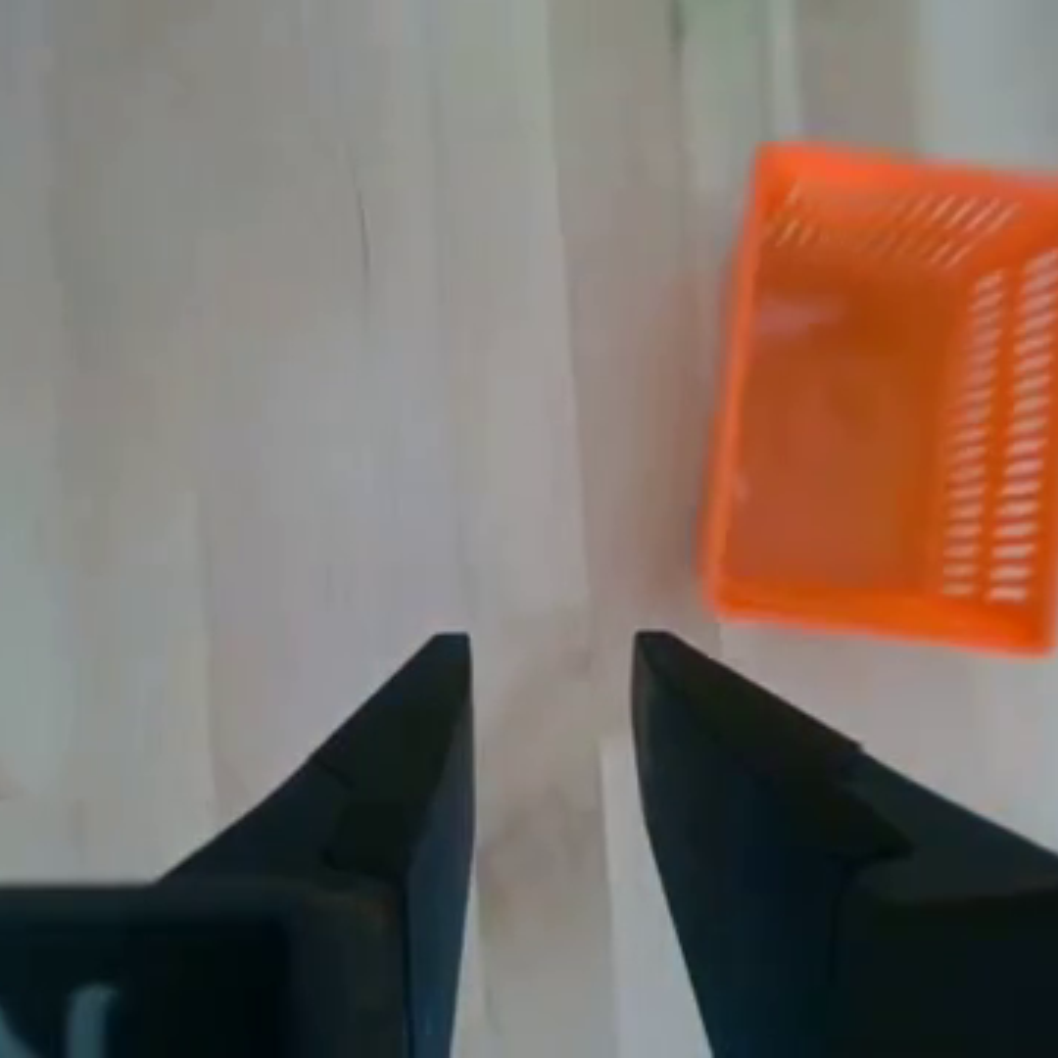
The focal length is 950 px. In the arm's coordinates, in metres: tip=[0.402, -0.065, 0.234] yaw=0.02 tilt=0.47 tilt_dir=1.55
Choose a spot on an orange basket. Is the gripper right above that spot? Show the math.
Orange basket: at (891, 398)
Going straight down, the gripper lands at: (463, 645)
Gap right in the picture: about 0.163 m
Gap up in the picture: about 0.094 m
Picture right, in the arm's axes = (cos(yaw), sin(yaw)) = (cos(0.02), sin(0.02)) = (1.000, 0.020)
Picture up, in the arm's axes = (-sin(yaw), cos(yaw)) = (-0.020, 1.000)
Move = gap right * picture right + gap up * picture up = 0.163 * (1.000, 0.020) + 0.094 * (-0.020, 1.000) = (0.161, 0.097) m
New position = tip + move = (0.402, -0.065) + (0.161, 0.097) = (0.563, 0.032) m
Length of the move = sqrt(0.161^2 + 0.097^2) = 0.188 m
Lined up (within 0.02 m)? 0.188 >= 0.02, so no
